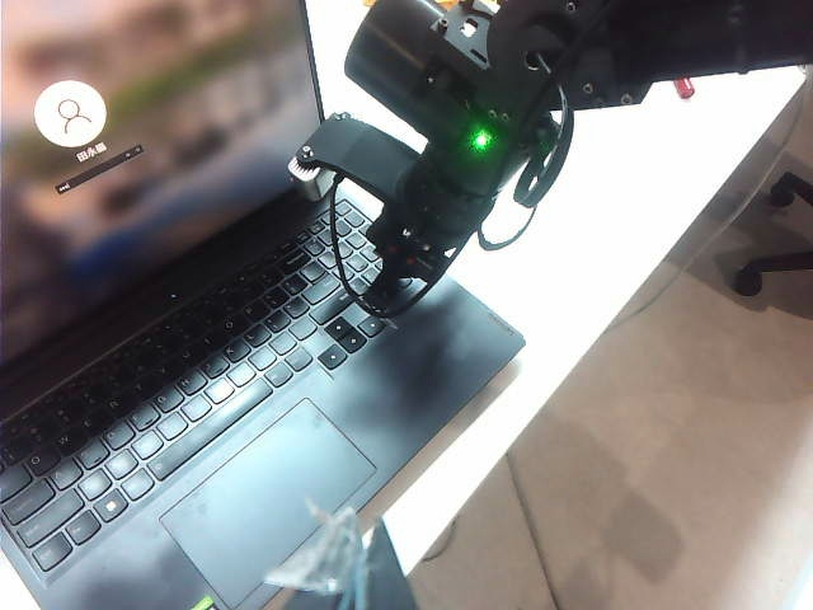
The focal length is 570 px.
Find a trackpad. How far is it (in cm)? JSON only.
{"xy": [262, 497], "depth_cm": 38.1}
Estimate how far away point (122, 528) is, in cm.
36.4
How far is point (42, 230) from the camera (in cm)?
36.4
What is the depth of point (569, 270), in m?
0.535
